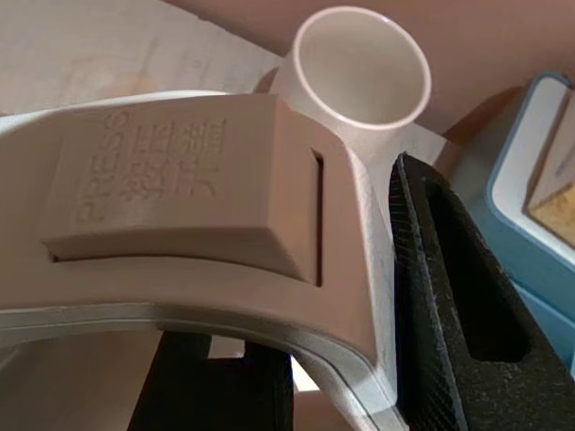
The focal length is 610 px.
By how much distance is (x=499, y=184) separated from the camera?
0.31 meters

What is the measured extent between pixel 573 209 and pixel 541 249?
28 millimetres

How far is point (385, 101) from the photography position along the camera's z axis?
32.8 centimetres

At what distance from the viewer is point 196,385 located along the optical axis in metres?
0.08

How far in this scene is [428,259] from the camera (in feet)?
0.29

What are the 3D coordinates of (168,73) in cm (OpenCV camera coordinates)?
(-7.6, -9.0, 38.3)

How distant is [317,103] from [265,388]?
0.22 metres

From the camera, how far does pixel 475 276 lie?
88 mm

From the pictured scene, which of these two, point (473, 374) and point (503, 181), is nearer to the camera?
point (473, 374)

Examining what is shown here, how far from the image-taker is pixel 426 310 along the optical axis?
0.08 metres

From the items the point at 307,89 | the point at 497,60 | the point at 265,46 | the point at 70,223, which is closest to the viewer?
the point at 70,223

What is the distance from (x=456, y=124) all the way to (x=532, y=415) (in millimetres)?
372

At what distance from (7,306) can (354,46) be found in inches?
11.32

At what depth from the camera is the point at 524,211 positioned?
11.89 inches

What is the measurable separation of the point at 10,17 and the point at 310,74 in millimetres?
189

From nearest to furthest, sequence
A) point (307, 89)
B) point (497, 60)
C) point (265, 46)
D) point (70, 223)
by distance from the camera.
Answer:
point (70, 223) < point (307, 89) < point (497, 60) < point (265, 46)

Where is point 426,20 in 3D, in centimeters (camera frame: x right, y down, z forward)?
(8.2, -11.5, 35.6)

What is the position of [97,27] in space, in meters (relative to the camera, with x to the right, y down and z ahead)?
(-0.121, -0.119, 0.381)

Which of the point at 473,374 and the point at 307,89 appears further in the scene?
the point at 307,89

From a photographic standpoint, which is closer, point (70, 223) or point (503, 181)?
point (70, 223)

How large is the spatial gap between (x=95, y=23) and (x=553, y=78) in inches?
11.17

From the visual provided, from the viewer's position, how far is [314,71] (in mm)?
334

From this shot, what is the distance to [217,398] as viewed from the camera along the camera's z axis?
2.97 inches
